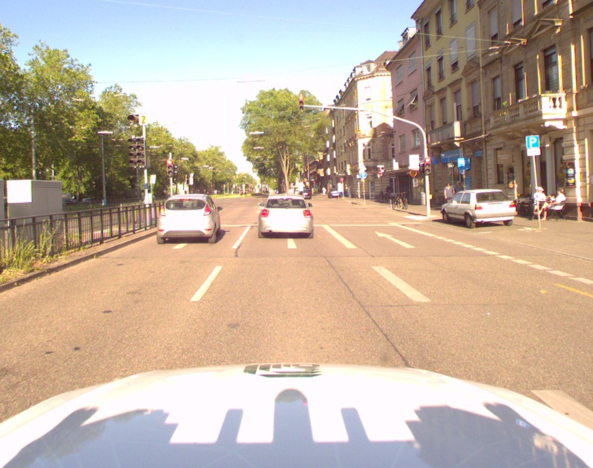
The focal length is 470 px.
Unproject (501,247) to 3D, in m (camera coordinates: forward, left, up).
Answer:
(12.91, -5.47, -0.30)

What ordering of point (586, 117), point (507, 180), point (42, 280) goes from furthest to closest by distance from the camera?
point (507, 180)
point (586, 117)
point (42, 280)

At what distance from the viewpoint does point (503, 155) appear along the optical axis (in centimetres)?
2256

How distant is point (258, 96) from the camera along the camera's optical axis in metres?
76.9

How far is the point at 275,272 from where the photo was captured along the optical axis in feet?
28.7

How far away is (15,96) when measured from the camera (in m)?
42.1

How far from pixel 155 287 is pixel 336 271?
11.1 feet

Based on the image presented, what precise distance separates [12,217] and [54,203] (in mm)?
1075

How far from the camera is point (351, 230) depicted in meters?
17.8

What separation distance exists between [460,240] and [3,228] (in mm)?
12056

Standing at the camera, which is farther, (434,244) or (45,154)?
(45,154)

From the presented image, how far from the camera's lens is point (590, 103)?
17.0 metres

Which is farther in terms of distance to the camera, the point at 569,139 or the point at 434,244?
the point at 569,139

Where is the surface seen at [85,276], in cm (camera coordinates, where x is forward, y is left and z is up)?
(839, 385, -74)

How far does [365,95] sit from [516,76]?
3848cm

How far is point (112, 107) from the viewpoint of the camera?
66385 mm

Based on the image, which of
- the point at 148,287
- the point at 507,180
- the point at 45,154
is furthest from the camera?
the point at 45,154

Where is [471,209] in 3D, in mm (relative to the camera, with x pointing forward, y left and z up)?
(17802, -6477, 953)

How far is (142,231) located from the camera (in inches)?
632

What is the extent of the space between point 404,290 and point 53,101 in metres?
50.1

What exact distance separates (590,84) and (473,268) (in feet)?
39.8

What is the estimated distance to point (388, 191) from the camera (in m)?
49.7
